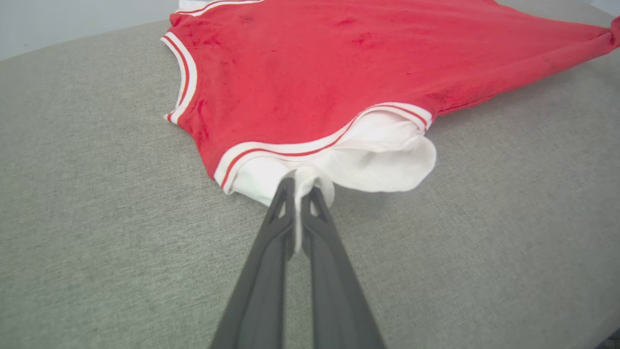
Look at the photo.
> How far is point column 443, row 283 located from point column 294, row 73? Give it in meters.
~0.209 m
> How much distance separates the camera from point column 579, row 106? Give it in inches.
~8.9 in
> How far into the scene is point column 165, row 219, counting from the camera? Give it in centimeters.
~16.1 cm
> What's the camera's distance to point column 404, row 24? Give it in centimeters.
~27.3 cm
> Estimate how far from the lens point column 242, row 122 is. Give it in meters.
~0.195 m
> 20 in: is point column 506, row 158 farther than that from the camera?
no
